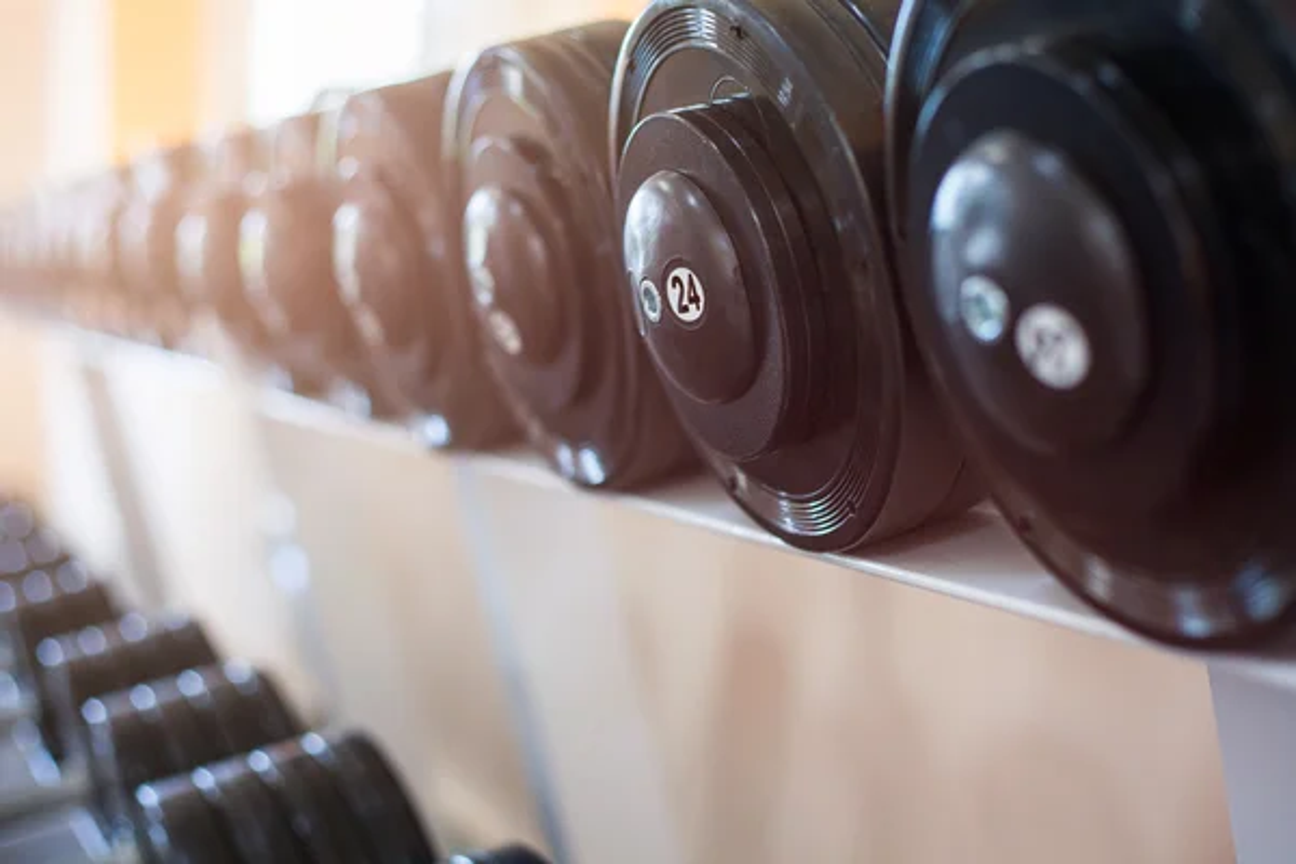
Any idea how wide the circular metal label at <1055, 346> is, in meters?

Roughly 0.025 meters

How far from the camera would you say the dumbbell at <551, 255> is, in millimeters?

Roughly 786 millimeters

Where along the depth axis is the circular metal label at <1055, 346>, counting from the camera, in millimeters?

Roughly 529 millimeters

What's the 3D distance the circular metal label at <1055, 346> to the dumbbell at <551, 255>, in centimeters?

Roughly 30.1 centimeters

